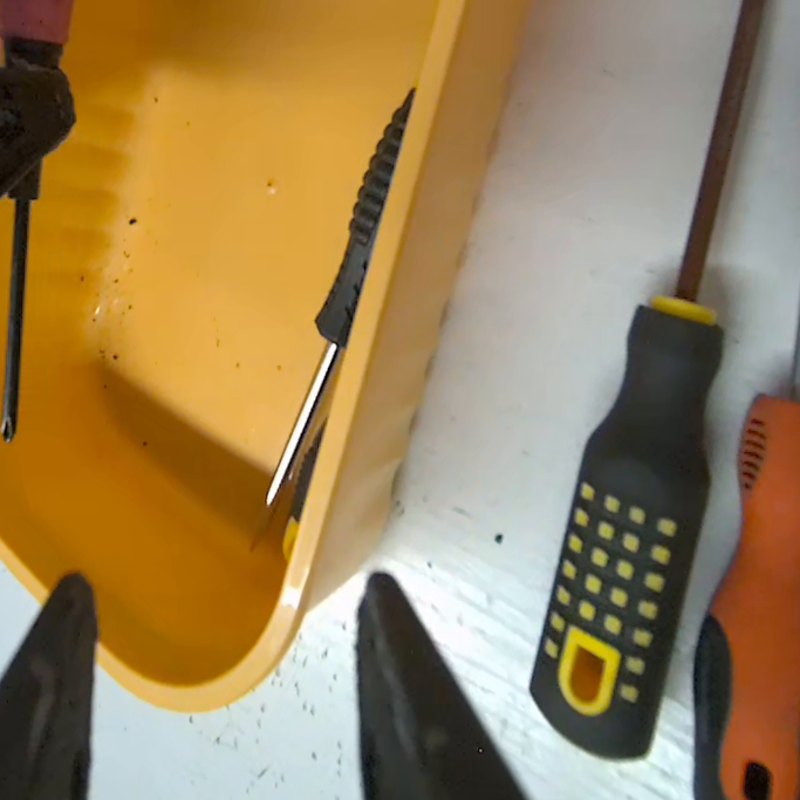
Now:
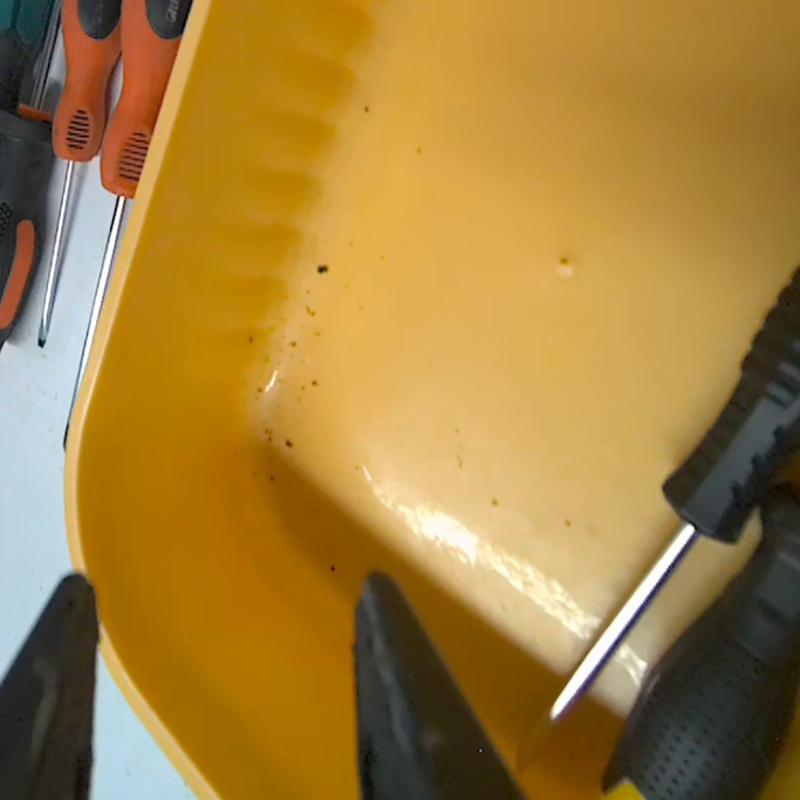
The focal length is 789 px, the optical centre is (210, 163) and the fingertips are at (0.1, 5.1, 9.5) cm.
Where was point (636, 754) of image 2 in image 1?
[298, 501]
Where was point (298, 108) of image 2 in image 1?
[109, 102]
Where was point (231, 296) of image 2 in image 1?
[67, 244]
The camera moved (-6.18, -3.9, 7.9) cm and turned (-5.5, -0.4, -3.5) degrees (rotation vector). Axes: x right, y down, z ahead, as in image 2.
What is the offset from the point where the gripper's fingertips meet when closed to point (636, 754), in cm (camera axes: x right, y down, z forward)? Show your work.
Match in image 1: (298, 501)
Lens distortion: small
With the camera's turn undone = (298, 501) rotated by (5.5, 0.4, 3.5) degrees = (283, 420)
Parallax in x = 283 - 636 = -353 px
Pixels from centre = 283 - 210 = 73 px
Depth = (focal length × move right - pixels from centre × move ahead) / parallax = (789 × (-6.18) - 73 × 7.9) / (-353) = (-4876.02 - 576.7) / (-353) = -5452.72 / (-353) = 15.4 cm
Right of the camera ≈ 8.3 cm
Down from the camera ≈ 10.8 cm
Offset = (right, down, depth) - fingertips = (8.3, 10.8, 15.4) - (0.1, 5.1, 9.5) = (8.2, 5.7, 5.9) cm
Between the fingers? no
